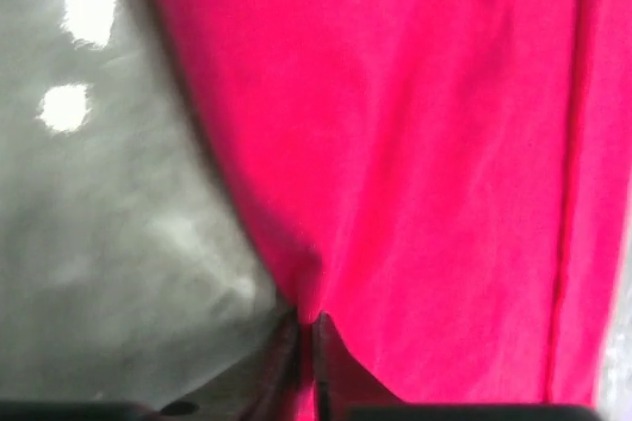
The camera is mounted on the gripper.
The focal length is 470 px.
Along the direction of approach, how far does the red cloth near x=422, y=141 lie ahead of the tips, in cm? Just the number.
5.2
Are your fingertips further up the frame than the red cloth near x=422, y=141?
no
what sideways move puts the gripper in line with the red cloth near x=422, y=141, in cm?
right by 3.9
